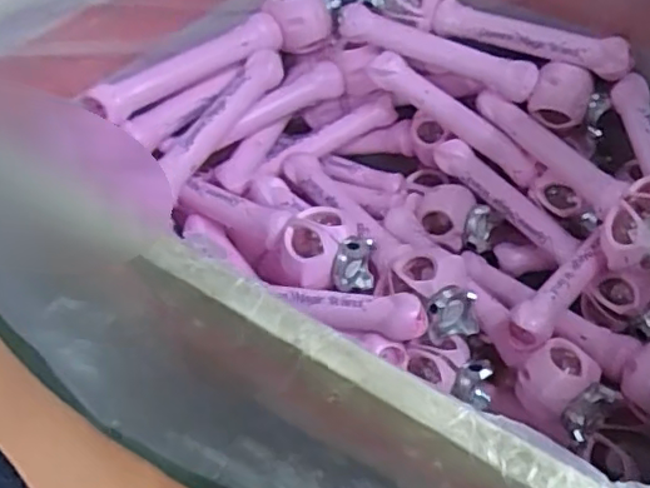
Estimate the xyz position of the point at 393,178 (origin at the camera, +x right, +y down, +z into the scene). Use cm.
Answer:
(10.0, -9.3, 101.2)

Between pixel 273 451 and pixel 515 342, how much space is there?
0.286 m

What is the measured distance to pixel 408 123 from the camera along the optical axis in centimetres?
99.7

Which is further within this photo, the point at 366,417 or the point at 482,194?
the point at 482,194

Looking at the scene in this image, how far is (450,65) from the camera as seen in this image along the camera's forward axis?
0.940m

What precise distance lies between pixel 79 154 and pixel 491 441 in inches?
24.25

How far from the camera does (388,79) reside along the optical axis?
3.025 ft

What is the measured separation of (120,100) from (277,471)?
47.7 cm

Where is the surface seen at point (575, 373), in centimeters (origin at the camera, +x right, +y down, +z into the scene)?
(25.9, 13.5, 70.1)

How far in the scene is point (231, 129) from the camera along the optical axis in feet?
3.079

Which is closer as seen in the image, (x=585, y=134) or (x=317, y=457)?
(x=317, y=457)

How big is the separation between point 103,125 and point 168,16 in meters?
0.151

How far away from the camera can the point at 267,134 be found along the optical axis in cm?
95.9

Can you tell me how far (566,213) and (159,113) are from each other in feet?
1.680

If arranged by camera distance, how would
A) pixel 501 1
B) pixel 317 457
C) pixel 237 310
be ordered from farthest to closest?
pixel 501 1 > pixel 317 457 > pixel 237 310

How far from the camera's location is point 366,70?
0.924m

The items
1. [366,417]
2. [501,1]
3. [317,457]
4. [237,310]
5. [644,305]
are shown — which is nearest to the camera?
[366,417]

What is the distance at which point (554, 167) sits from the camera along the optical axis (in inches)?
34.71

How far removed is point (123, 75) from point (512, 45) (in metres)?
0.468

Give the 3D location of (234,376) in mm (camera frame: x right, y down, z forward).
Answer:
(-70, 107, 589)

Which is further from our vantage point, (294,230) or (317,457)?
(294,230)

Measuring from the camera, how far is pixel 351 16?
0.935 metres

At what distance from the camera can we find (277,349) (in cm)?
47.7
